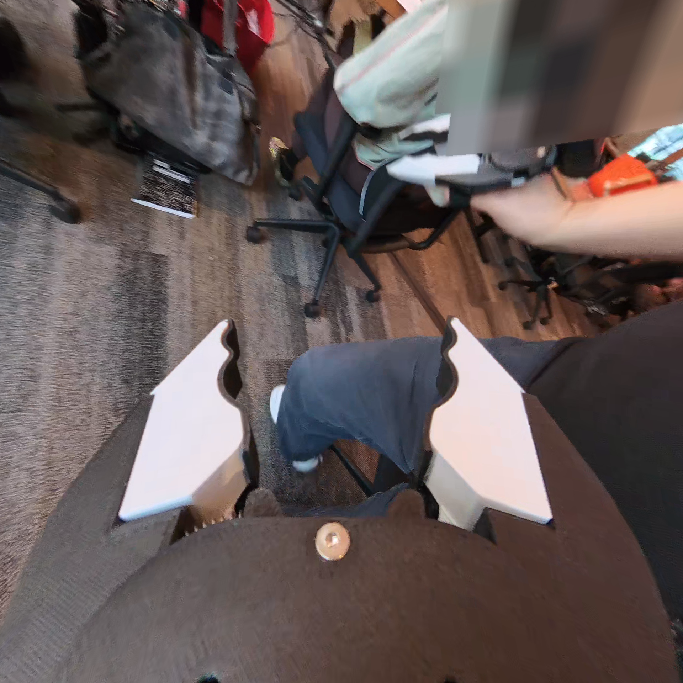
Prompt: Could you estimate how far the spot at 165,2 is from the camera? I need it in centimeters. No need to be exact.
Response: 71 centimeters.

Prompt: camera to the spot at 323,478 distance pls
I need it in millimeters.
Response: 1037 millimeters.

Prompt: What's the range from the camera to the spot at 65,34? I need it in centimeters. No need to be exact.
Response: 107 centimeters.

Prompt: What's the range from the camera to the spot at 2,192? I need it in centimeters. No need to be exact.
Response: 81 centimeters.

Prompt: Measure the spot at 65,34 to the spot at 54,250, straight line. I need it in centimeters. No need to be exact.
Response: 93 centimeters.

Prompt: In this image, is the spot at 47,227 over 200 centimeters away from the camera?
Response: No.

